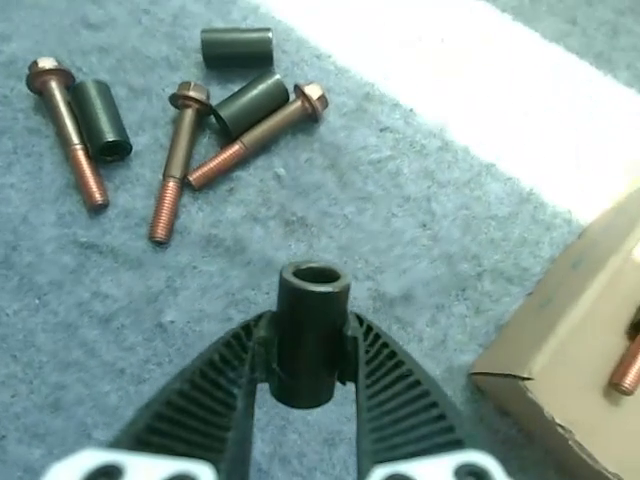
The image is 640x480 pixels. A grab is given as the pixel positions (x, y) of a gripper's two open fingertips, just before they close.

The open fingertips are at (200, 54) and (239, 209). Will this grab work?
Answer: No

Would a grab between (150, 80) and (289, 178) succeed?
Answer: Yes

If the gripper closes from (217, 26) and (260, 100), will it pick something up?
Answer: No

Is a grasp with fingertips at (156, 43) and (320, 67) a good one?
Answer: Yes

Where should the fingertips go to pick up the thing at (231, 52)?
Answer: [[174, 60], [301, 50]]

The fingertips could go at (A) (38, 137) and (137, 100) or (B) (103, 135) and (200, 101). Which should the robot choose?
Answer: A

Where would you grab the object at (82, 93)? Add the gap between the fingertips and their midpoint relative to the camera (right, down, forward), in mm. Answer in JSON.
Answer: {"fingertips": [[38, 152], [146, 104]], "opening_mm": 53, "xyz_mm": [-111, -53, 212]}

